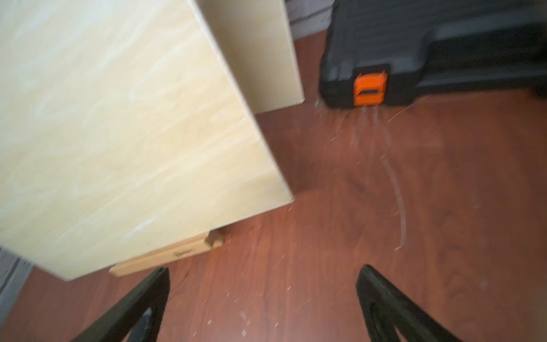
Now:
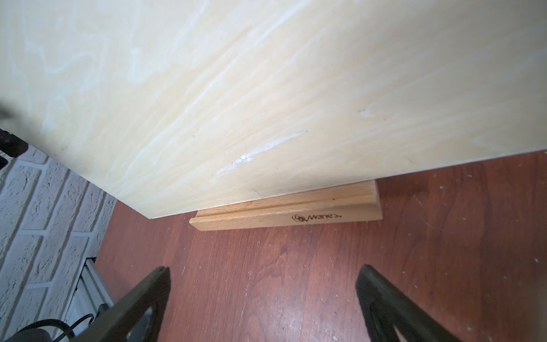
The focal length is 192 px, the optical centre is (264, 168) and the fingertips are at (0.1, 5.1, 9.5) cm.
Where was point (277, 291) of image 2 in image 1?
[180, 304]
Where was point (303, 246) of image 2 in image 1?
[198, 270]
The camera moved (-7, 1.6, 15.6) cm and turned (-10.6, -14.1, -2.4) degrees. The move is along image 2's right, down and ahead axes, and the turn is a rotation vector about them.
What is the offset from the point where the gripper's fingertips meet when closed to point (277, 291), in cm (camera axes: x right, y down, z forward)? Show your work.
Same point in image 1: (180, 304)
Lens distortion: small
With the camera's turn undone = (180, 304) rotated by (10.6, 14.1, 2.4) degrees = (233, 247)
Shift in x = 233 - 277 = -44 px
Pixels from centre = 233 - 264 = -31 px
Depth = (focal length * move right - pixels from centre * move ahead) / shift = (192 * (-7) - (-31) * 15.6) / (-44) = (-1344 - (-483.6)) / (-44) = -860.4 / (-44) = 19.6 cm
Right of the camera ≈ 1.2 cm
Down from the camera ≈ 11.8 cm
Offset = (right, down, depth) - fingertips = (1.2, 11.8, 19.6) - (0.1, 5.1, 9.5) = (1.1, 6.7, 10.1) cm
Between the fingers? no
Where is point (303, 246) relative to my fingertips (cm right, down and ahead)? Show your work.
Same point in image 1: (198, 270)
Lens distortion: small
With the camera's turn undone = (198, 270) rotated by (10.6, 14.1, 2.4) degrees = (248, 223)
Shift in x = 248 - 303 = -55 px
Pixels from centre = 248 - 264 = -16 px
Depth = (focal length * move right - pixels from centre * move ahead) / shift = (192 * (-7) - (-16) * 15.6) / (-55) = (-1344 - (-249.6)) / (-55) = -1094.4 / (-55) = 19.9 cm
Right of the camera ≈ 4.0 cm
Down from the camera ≈ 7.5 cm
Offset = (right, down, depth) - fingertips = (4.0, 7.5, 19.9) - (0.1, 5.1, 9.5) = (3.9, 2.4, 10.4) cm
Between the fingers? no
